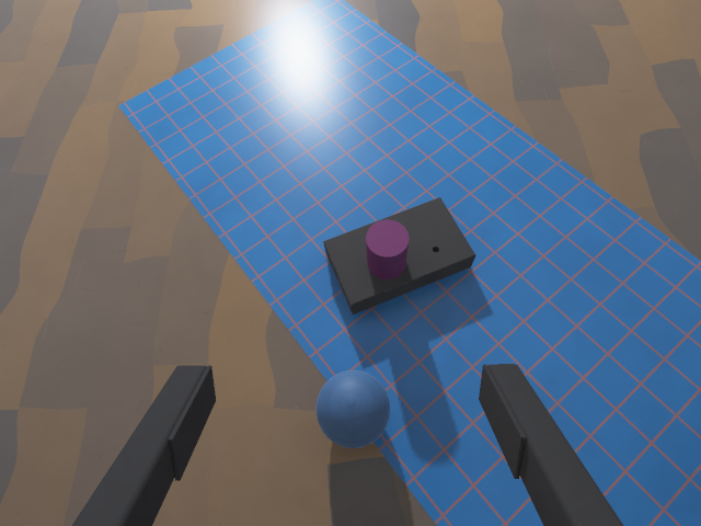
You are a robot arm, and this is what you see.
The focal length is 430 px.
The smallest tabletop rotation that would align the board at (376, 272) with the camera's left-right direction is 22 deg.
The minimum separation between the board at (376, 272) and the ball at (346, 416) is 4.3 centimetres.
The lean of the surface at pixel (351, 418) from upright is 69 deg.
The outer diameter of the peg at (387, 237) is 2.6 centimetres.
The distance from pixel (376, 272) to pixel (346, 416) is 9.4 centimetres.
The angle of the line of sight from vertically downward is 27 deg.
